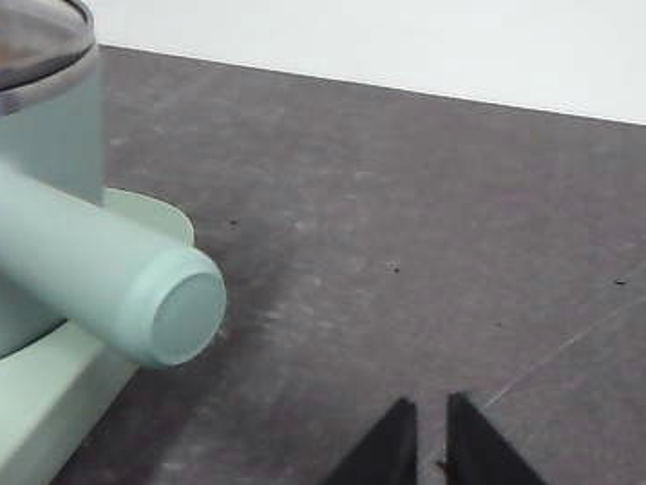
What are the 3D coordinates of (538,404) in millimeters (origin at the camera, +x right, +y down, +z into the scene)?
(95, 72, 354)

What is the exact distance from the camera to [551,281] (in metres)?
0.451

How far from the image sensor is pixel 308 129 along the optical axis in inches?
25.05

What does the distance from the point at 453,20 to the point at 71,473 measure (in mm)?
520

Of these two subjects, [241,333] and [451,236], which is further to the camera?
[451,236]

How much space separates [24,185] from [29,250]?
0.025m

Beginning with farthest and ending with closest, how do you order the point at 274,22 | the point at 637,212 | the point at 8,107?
1. the point at 274,22
2. the point at 637,212
3. the point at 8,107

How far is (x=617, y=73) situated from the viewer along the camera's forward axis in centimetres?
68.7

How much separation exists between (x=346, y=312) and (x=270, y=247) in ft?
0.251

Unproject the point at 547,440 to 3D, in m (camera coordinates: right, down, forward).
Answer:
(0.094, 0.083, 0.334)

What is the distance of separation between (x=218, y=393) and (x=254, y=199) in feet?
0.618

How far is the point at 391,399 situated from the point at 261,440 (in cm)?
6.0

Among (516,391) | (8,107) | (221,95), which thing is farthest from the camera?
(221,95)

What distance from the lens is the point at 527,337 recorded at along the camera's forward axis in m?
0.400

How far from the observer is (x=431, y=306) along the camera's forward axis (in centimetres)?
42.2

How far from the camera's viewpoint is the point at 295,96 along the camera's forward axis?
2.299 feet

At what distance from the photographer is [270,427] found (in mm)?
337

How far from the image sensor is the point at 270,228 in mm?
489

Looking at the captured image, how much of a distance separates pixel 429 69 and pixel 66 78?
1.654ft

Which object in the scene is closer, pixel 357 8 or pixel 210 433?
pixel 210 433

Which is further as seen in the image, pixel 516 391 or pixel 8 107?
pixel 516 391

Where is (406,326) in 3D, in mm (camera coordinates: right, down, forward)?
(41, 42, 404)

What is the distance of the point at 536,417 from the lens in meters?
0.347
